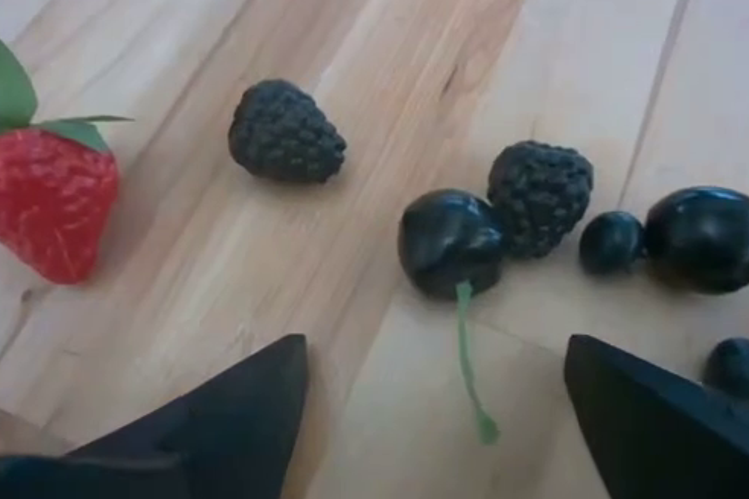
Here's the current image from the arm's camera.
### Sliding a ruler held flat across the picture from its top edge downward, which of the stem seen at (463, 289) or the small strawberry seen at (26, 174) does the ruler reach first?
the small strawberry

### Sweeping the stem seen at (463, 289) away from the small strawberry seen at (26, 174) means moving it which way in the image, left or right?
right

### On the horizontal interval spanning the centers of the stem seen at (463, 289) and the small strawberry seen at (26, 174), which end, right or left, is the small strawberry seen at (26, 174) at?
left

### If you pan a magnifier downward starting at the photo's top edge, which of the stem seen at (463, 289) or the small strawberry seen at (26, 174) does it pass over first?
the small strawberry

